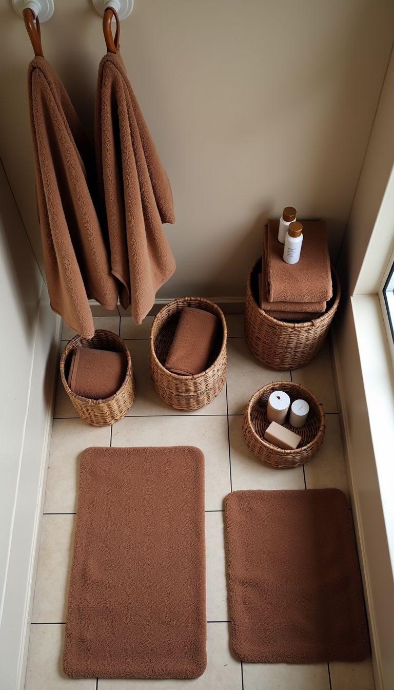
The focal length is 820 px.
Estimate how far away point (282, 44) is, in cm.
207.1
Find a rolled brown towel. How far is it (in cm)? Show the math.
Pixel: (192, 341)
Opposite edges: (181, 374), (203, 310)
Apparent size = √((203 - 181)² + (374 - 310)²) = 68 px
Real size ≈ 21.7 cm
Depth = focal length · real size / apparent size = 820 · 21.7 / 68 = 261.7 cm
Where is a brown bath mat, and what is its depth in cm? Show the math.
Pixel: (139, 566)
Opposite edges: (131, 677), (145, 447)
Apparent size = √((145 - 131)² + (677 - 447)²) = 230 px
Real size ≈ 69.5 cm
Depth = focal length · real size / apparent size = 820 · 69.5 / 230 = 247.8 cm
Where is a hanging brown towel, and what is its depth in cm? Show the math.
Pixel: (67, 204)
Opposite edges: (44, 58), (87, 336)
Apparent size = √((87 - 44)² + (336 - 58)²) = 281 px
Real size ≈ 73.0 cm
Depth = focal length · real size / apparent size = 820 · 73.0 / 281 = 213.0 cm
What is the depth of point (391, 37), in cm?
206.4
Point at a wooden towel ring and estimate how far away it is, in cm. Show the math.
Pixel: (33, 31)
Opposite edges: (27, 7), (40, 56)
Apparent size = √((40 - 27)² + (56 - 7)²) = 51 px
Real size ≈ 11.7 cm
Depth = focal length · real size / apparent size = 820 · 11.7 / 51 = 188.1 cm
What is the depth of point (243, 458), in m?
2.65
